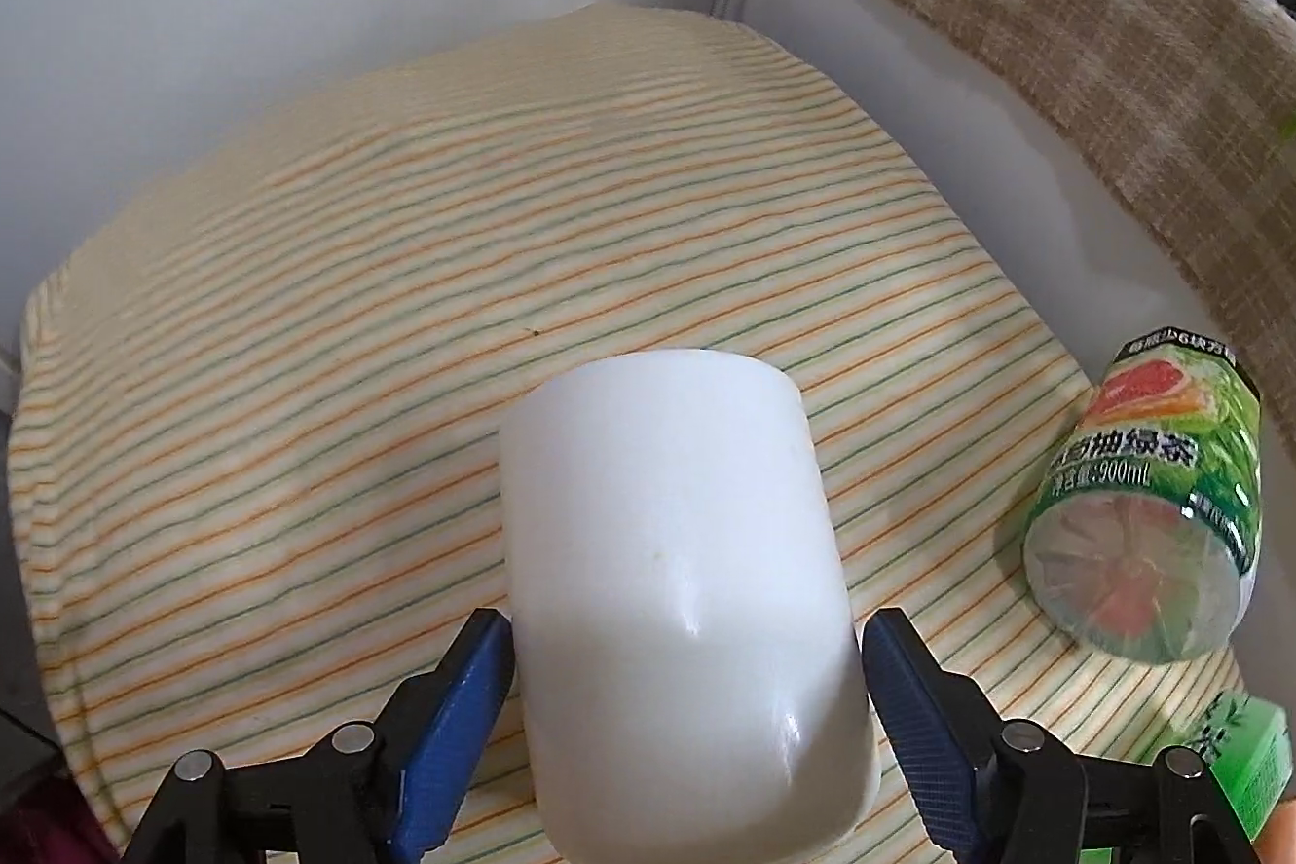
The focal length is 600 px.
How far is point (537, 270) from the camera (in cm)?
20.6
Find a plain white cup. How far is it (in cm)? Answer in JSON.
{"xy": [682, 610], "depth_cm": 9.6}
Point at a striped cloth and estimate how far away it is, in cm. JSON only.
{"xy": [310, 356], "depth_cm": 17.9}
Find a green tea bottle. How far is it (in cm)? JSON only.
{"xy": [1159, 514], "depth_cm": 12.5}
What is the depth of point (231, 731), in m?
0.130
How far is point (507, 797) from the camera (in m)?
0.140
